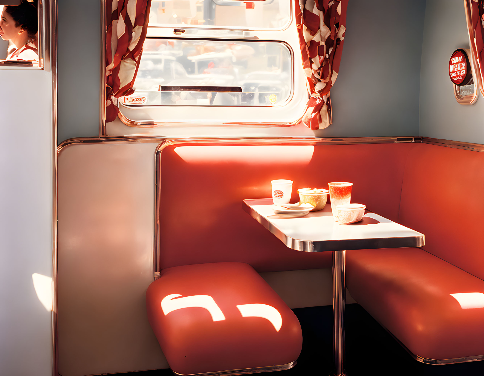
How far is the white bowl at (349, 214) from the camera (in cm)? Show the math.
Edges: (336, 207), (365, 207)
True size ≈ 11.7 cm
Apparent size = 365 - 336 = 29 px
Focal length ≈ 420 px
Depth = focal length · true size / apparent size = 420 · 11.7 / 29 = 169.4 cm
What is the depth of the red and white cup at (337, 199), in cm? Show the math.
Edges: (331, 182), (337, 221)
True size ≈ 17.1 cm
Apparent size = √((337 - 331)² + (221 - 182)²) = 39 px
Depth = focal length · true size / apparent size = 420 · 17.1 / 39 = 184.2 cm
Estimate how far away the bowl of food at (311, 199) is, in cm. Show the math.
Edges: (297, 192), (329, 192)
True size ≈ 14.4 cm
Apparent size = 329 - 297 = 32 px
Depth = focal length · true size / apparent size = 420 · 14.4 / 32 = 189.0 cm
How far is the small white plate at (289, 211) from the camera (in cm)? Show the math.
Edges: (272, 205), (313, 208)
True size ≈ 17.6 cm
Apparent size = √((313 - 272)² + (208 - 205)²) = 41 px
Depth = focal length · true size / apparent size = 420 · 17.6 / 41 = 180.3 cm
